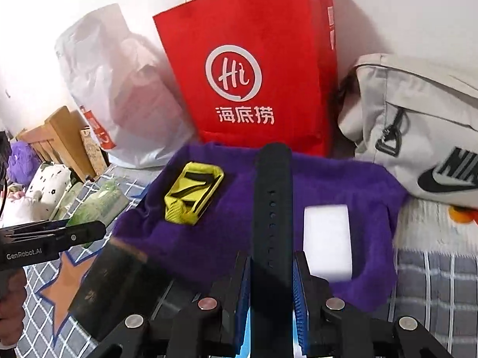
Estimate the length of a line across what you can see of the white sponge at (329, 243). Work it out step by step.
Actual span: about 4.9 cm
Endpoints: (303, 245), (350, 242)
Span in the image = sqrt((350 - 303)^2 + (245 - 242)^2) = 47 px
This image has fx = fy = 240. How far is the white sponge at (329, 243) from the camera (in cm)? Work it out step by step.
Depth = focal length * actual span / span in the image = 240 * 4.9 / 47 = 25.0 cm
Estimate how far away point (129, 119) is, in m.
0.331
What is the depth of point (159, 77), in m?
0.387
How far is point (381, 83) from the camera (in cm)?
24.2
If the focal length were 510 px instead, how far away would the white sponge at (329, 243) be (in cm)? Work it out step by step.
Depth = focal length * actual span / span in the image = 510 * 4.9 / 47 = 53.2 cm
